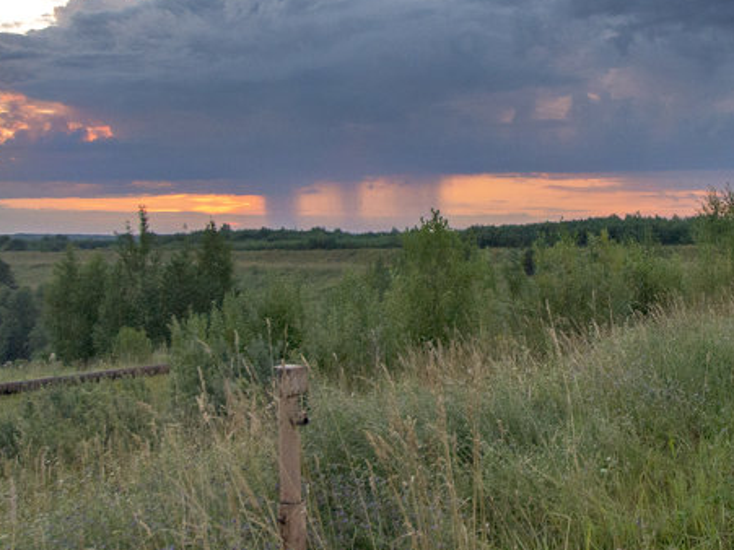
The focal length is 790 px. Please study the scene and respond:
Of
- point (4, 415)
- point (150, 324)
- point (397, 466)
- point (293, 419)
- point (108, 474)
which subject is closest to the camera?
point (293, 419)

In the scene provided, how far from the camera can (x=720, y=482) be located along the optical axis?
17.8 feet

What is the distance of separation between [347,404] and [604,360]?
10.3 feet

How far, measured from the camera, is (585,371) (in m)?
8.12

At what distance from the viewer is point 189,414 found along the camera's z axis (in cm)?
1257

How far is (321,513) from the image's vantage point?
18.7 feet

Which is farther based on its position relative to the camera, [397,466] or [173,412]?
[173,412]

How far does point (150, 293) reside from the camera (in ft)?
174

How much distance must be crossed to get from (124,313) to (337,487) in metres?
48.6

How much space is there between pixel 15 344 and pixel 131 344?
38.6m

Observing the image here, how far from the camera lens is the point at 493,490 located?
5577 millimetres

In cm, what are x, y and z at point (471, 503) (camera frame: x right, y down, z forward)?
(75, 152, 546)

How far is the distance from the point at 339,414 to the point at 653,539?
10.1 feet

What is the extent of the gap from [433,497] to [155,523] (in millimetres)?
1680

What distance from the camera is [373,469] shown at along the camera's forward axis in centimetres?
633

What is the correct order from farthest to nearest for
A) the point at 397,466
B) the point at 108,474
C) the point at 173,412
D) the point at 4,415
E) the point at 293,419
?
1. the point at 4,415
2. the point at 173,412
3. the point at 108,474
4. the point at 397,466
5. the point at 293,419

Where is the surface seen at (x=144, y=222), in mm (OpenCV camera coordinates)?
(-13892, -3696, 55862)

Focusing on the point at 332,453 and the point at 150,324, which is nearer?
the point at 332,453

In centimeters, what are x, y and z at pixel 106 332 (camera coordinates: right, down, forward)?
(-1435, 309, 5043)

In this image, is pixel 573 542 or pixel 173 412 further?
pixel 173 412

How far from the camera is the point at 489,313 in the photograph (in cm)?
1692

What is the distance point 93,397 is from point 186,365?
5.32ft

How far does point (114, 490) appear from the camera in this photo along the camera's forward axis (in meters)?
6.50
